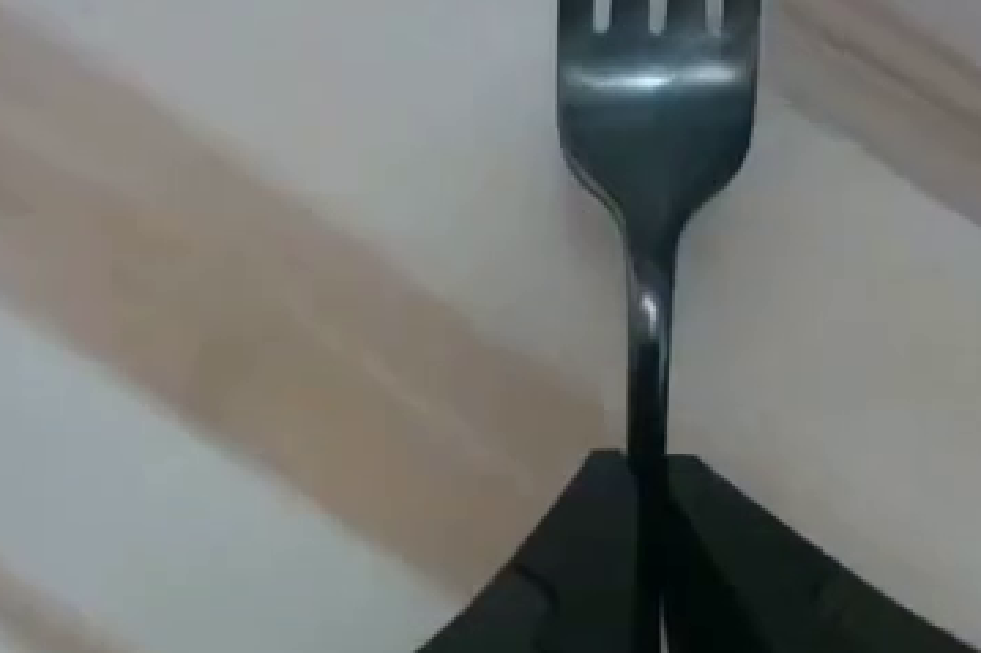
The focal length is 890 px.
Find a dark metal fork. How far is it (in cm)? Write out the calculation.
Position in the image: (654, 83)
Opposite edges: (570, 157), (739, 165)
Size in pixels = √((739 - 570)² + (165 - 157)²) = 169 px
Actual size ≈ 2.0 cm
Depth = focal length × actual size / size in pixels = 890 × 2.0 / 169 = 10.5 cm
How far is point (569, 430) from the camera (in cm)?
13.5
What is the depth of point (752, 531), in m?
0.081
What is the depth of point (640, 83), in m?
0.106
